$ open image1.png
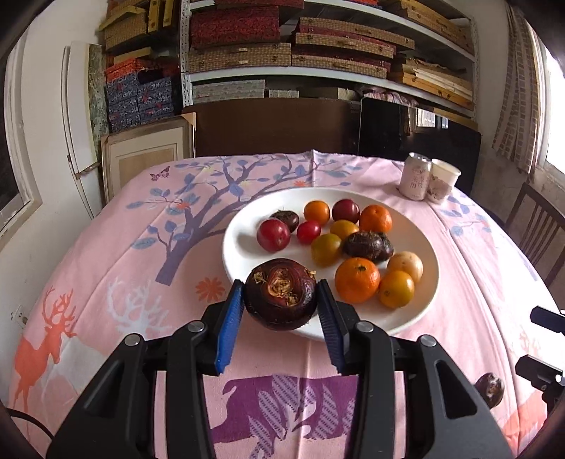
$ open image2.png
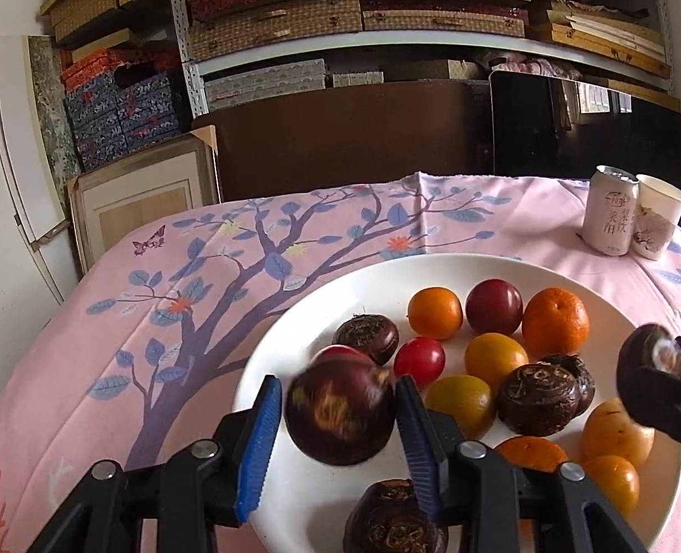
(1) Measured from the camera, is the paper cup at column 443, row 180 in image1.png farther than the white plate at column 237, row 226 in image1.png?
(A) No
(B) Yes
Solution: B
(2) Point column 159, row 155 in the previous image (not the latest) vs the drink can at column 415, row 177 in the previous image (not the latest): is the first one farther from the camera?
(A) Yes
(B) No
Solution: A
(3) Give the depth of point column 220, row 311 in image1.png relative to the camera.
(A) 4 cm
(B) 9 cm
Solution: B
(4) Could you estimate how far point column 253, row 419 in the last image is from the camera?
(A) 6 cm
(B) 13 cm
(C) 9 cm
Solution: C
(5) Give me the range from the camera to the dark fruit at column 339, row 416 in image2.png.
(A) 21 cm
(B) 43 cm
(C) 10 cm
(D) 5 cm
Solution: C
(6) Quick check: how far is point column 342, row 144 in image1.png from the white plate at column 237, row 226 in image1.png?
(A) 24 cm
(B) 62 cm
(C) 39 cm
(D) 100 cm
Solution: D
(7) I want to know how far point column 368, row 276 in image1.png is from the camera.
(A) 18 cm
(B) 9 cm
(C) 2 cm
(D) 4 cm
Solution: A
